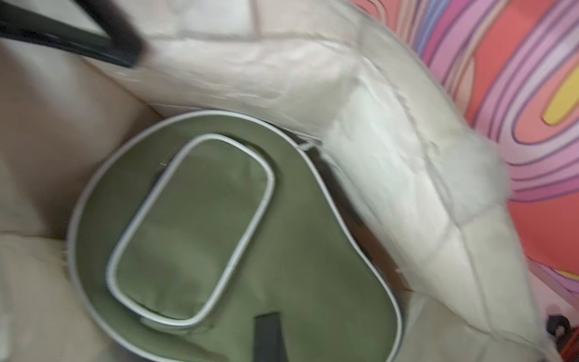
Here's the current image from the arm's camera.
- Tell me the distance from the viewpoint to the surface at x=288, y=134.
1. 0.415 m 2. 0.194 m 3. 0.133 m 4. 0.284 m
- 4
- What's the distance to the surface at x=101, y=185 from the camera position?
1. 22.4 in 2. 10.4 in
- 2
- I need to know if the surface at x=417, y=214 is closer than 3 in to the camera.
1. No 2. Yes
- 1
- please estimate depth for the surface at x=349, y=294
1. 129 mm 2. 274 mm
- 2
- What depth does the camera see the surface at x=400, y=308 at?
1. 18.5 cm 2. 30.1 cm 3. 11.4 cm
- 2
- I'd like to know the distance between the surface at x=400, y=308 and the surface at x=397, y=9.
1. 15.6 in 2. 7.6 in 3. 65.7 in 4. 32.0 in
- 1
